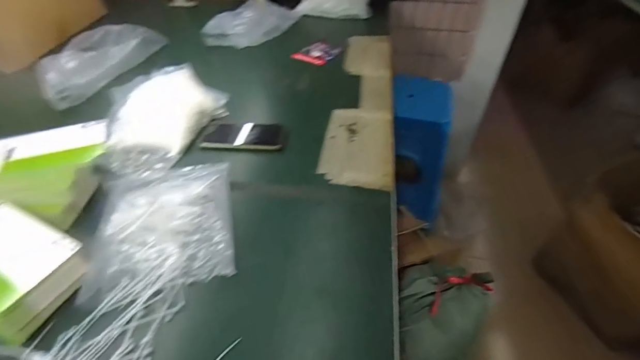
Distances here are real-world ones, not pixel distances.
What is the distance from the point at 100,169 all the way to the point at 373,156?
47.6 centimetres

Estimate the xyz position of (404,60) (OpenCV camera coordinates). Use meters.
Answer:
(0.318, -0.450, 1.282)

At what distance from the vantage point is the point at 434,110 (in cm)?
112.0

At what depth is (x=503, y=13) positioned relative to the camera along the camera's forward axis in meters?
1.20

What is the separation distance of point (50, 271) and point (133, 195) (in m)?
0.16

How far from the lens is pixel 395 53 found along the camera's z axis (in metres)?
1.27

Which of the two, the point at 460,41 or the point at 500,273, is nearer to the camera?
the point at 460,41

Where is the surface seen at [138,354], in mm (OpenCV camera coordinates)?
(-205, 197, 386)

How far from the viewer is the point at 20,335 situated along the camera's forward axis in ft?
1.29

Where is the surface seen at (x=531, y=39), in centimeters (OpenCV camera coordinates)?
(124.0, -82.4, 200.1)

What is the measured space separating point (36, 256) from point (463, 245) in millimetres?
1397

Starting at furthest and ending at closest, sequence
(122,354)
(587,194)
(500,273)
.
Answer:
(500,273) → (587,194) → (122,354)

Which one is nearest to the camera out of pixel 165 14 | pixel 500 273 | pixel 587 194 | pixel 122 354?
pixel 122 354

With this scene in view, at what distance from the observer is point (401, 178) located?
49.33 inches

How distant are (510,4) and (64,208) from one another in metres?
1.39

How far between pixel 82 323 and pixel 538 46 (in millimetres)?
2413

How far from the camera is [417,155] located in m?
1.19

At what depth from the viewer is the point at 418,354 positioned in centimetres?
64.4

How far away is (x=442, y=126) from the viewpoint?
1097mm

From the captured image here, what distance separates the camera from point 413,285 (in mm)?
668

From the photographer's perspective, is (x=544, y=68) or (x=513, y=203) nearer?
(x=513, y=203)

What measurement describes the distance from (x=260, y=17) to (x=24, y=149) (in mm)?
666

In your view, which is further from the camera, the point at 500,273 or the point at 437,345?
the point at 500,273
